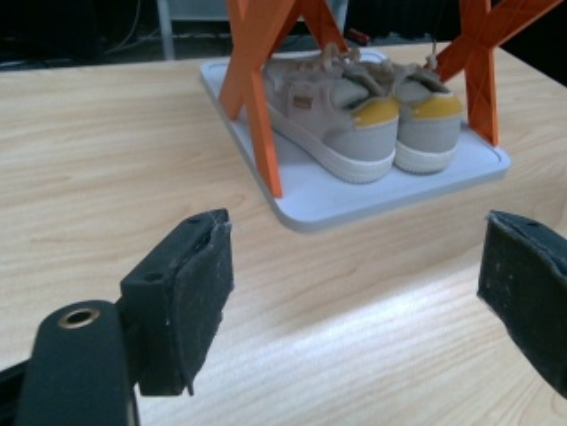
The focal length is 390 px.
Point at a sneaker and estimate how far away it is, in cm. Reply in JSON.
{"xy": [332, 110], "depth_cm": 29.1}
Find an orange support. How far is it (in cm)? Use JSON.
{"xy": [491, 25], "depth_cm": 34.8}
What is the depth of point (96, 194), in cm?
27.8
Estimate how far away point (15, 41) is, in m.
1.53
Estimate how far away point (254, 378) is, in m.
0.20
